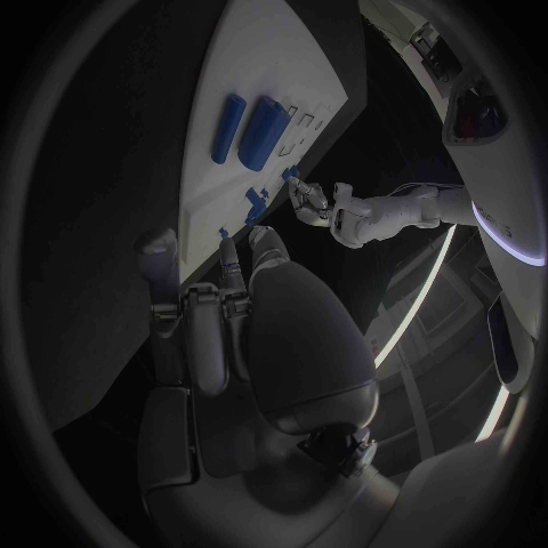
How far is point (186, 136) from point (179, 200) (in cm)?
5.9

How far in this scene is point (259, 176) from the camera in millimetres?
234

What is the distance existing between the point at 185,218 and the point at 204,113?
94mm

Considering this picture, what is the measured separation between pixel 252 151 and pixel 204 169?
4.9cm

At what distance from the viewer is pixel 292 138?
7.73 inches

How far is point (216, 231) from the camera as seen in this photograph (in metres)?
0.250

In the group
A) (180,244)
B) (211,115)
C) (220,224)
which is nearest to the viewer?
(211,115)

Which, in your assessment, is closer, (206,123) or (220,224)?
(206,123)

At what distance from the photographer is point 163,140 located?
72 millimetres

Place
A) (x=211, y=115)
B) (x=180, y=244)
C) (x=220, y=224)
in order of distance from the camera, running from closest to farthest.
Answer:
(x=211, y=115) → (x=180, y=244) → (x=220, y=224)

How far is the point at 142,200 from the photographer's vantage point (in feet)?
0.288

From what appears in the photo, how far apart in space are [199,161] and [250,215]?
27.0 cm

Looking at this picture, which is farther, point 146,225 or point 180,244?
point 180,244

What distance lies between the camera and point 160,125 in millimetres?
61

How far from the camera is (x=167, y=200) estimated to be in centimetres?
11.6

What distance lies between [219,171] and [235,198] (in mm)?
65

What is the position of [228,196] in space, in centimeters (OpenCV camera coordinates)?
(-5.5, -8.2, 19.2)

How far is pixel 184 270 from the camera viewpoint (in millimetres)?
268

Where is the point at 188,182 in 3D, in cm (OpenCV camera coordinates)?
(-7.5, -6.7, 12.0)

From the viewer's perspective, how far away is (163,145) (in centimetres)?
7.5

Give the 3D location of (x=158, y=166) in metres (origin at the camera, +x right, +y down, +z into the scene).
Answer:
(-0.080, -0.061, 0.082)

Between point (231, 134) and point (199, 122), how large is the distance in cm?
2.7
